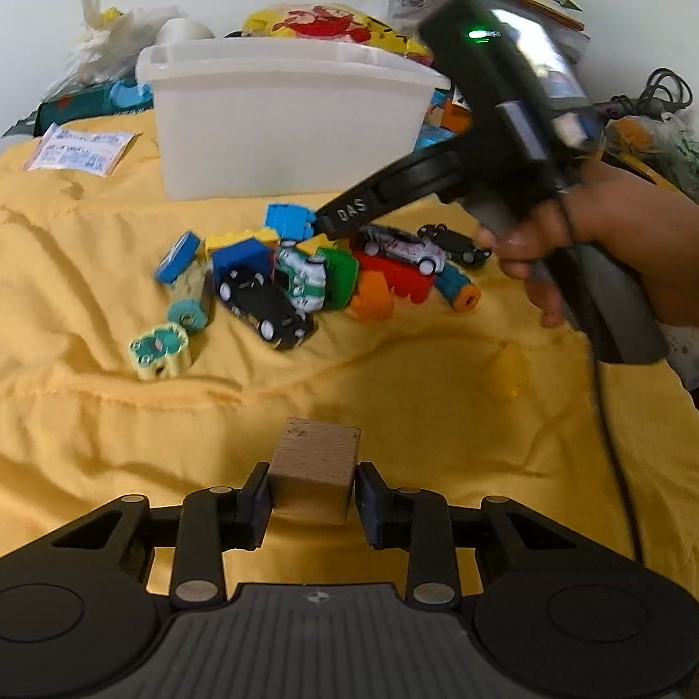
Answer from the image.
Q: From the camera's view, can you rule out the small yellow brick at (511, 371) being to the right of the packet at (81, 151)?
A: no
Q: To crop away whatever lies beyond the small yellow brick at (511, 371), on the side opposite the wooden cube at (313, 471), which edge of the image would you trim, left or right?
A: right
Q: Would a depth camera at this viewpoint give the wooden cube at (313, 471) a greater depth reading than the black toy car at (264, 307)?
A: no
Q: If the arm slides the black toy car at (264, 307) to the right in the image, does that move it away from or toward the packet at (81, 151)?
A: away from
